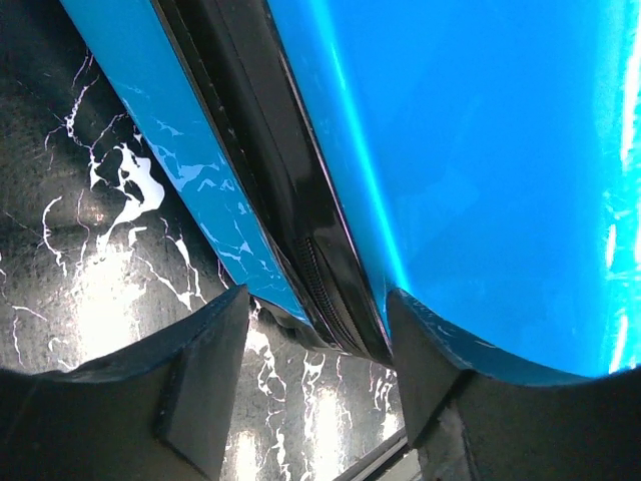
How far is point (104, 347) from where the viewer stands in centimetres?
21.9

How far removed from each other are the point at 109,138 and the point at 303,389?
0.249 meters

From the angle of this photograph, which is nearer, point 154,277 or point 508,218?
point 508,218

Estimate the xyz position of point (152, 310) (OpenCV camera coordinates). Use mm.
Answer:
(-103, 40, 236)

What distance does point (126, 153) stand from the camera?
8.46 inches

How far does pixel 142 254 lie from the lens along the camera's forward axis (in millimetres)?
228

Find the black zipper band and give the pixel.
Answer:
[301,230]

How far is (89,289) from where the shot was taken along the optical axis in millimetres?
210

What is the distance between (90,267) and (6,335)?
0.048 m

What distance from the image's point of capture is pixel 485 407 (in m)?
0.061

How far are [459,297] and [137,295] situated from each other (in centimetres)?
18.4

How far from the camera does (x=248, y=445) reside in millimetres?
305

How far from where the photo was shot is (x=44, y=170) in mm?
189

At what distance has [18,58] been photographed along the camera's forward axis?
0.177 m

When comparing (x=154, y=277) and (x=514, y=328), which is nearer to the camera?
(x=514, y=328)

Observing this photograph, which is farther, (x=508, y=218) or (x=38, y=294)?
(x=38, y=294)

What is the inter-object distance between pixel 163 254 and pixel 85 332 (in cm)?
5.9

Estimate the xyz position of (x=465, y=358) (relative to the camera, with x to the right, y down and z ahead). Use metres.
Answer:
(0.029, 0.023, 0.080)
